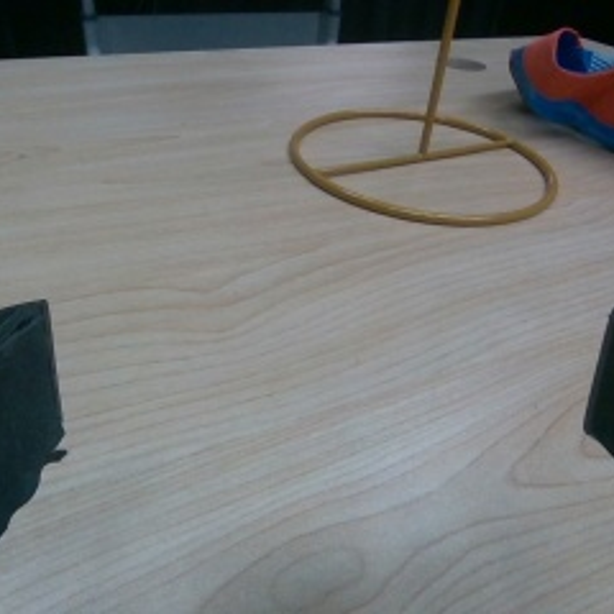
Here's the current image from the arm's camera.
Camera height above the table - 5.3 inches
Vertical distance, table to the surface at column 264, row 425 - 0.0 inches
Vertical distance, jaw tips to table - 2.3 inches
